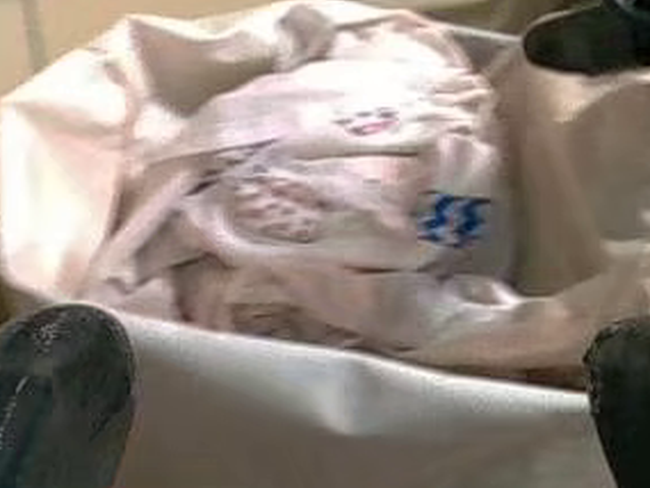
Does the spot at pixel column 21, row 354 appear deeper in the image than the spot at pixel column 587, row 254? Format: JSON
Answer: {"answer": false}
Compare the depth of the spot at pixel column 516, row 311 and the spot at pixel column 557, row 115; which is closer to the camera? Format: JSON
Answer: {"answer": "spot at pixel column 516, row 311"}
Depth estimate for the spot at pixel column 58, row 176, please. I need it in millimeters. Format: JSON
Answer: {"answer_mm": 445}
What's the depth of the spot at pixel column 356, row 263 in this frame? I need it in millimeters. Format: JSON
Answer: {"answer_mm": 458}
what is distance of the spot at pixel column 12, row 363 to the camera
I need it in millimeters. Format: JSON
Answer: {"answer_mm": 79}
dist the spot at pixel column 587, row 254 to the spot at pixel column 21, row 354? I need it in millimeters. Format: JSON
Answer: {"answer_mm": 378}
